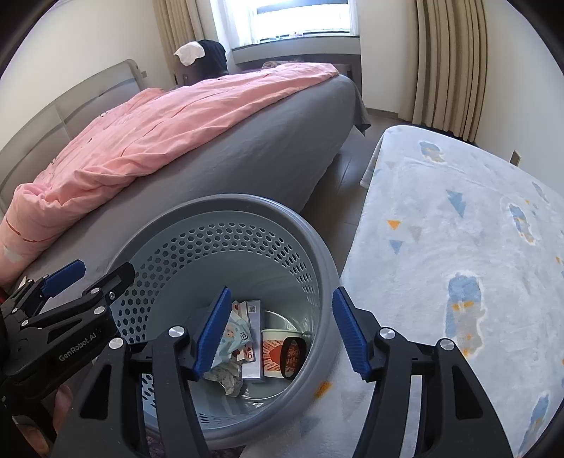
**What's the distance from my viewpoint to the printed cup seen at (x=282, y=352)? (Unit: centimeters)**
Close to 29.9 cm.

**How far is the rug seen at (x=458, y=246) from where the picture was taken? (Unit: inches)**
It's roughly 7.0 in from the lens.

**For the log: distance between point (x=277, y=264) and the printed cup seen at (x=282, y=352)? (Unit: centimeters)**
~14.3 cm

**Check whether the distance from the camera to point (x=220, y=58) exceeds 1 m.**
yes

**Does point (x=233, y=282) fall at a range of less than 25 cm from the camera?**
no

